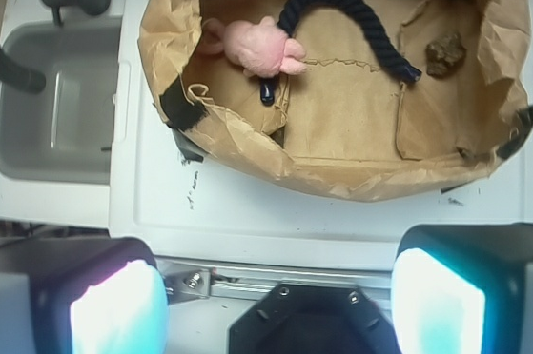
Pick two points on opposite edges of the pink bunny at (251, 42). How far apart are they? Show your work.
Real span ≈ 4.4 cm
Edge pixels: (251, 23), (251, 75)
Span in pixels = 75 − 23 = 52 px
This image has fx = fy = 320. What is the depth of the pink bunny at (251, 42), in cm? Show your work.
Depth = focal length × real span ÷ span in pixels = 320 × 4.4 ÷ 52 = 27.1 cm
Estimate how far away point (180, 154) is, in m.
0.304
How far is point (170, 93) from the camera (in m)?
0.180
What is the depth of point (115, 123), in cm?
31.4
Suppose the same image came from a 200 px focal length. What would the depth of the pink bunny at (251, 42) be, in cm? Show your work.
Depth = focal length × real span ÷ span in pixels = 200 × 4.4 ÷ 52 = 16.9 cm
